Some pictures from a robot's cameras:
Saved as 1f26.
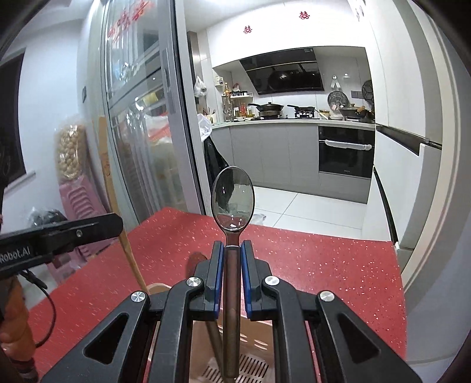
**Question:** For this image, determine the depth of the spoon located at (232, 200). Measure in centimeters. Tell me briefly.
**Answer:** Looks like 13.2 centimetres.

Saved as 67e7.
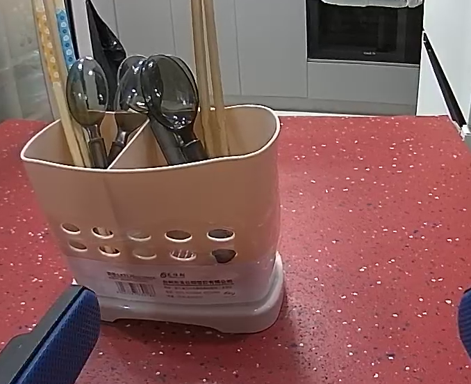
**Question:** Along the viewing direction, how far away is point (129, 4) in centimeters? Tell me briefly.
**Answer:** Estimated at 209.5 centimetres.

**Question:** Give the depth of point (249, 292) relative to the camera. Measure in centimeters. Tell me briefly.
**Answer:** Estimated at 27.0 centimetres.

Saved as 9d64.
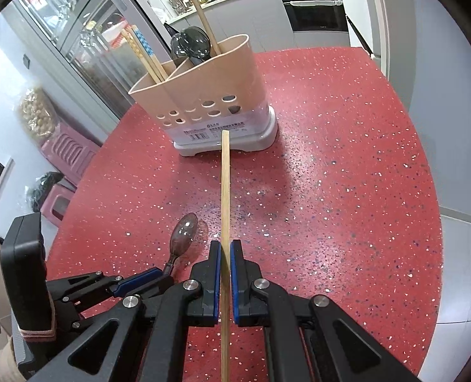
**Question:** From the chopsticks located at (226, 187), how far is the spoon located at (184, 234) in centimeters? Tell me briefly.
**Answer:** About 9.6 centimetres apart.

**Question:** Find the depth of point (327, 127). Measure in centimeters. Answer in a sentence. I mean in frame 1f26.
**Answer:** The depth is 141.0 centimetres.

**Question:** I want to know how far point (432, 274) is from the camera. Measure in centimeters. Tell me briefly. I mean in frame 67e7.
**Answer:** 30.7 centimetres.

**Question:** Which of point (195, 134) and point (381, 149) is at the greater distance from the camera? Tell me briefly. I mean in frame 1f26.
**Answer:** Point (381, 149), I'd say.

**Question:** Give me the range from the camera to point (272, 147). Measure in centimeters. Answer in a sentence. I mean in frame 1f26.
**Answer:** That's 186.2 centimetres.

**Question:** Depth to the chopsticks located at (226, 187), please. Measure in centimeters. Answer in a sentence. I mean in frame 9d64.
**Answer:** I'd estimate 13.9 centimetres.

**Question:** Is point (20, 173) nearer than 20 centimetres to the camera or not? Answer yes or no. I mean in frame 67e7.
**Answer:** no

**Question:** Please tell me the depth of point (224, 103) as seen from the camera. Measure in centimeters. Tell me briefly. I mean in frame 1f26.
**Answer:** 218.7 centimetres from the camera.

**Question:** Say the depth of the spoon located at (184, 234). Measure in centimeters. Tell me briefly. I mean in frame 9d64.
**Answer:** 20.6 centimetres, roughly.

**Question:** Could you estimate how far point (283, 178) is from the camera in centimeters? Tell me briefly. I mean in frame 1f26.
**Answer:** 194.8 centimetres.

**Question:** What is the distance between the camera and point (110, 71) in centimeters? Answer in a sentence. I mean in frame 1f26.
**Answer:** It's about 65.6 centimetres away.

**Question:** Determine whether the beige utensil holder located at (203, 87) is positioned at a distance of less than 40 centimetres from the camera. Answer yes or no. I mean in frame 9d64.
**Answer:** yes

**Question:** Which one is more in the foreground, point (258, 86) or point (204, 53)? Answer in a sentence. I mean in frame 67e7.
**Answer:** Point (204, 53) is closer to the camera.

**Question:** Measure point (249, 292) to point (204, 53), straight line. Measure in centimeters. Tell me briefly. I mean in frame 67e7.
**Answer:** About 15.9 centimetres apart.

